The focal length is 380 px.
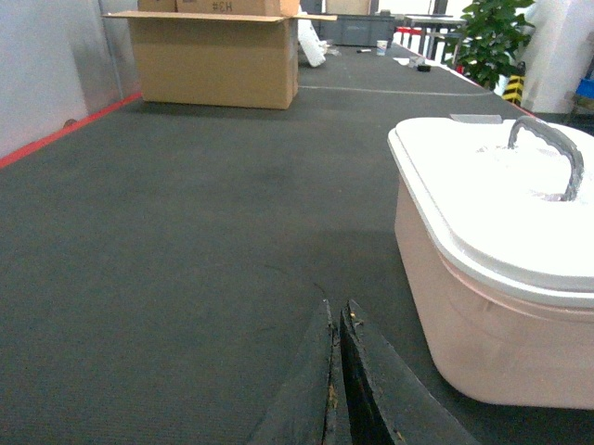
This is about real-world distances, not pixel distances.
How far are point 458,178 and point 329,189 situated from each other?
0.36 m

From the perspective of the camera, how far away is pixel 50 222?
0.55 metres

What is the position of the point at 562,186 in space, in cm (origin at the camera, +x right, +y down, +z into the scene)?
(22.1, -3.8, 31.8)

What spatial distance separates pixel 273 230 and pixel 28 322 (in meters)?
0.30

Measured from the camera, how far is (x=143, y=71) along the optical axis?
3.569 ft

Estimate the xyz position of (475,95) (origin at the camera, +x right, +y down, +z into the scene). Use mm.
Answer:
(638, -506, 1388)

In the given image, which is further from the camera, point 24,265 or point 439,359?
point 24,265

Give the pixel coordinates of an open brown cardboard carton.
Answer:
(216, 57)

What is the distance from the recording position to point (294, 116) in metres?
1.07

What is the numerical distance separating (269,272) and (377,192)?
292 millimetres

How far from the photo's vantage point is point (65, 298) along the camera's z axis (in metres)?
0.41

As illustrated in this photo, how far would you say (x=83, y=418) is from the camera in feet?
0.98

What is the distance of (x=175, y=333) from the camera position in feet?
1.23

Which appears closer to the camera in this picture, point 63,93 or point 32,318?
point 32,318

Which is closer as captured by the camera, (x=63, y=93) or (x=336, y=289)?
(x=336, y=289)

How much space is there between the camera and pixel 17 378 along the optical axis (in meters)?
0.33

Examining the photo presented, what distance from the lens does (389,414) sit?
0.203 feet

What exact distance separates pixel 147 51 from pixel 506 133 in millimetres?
1004
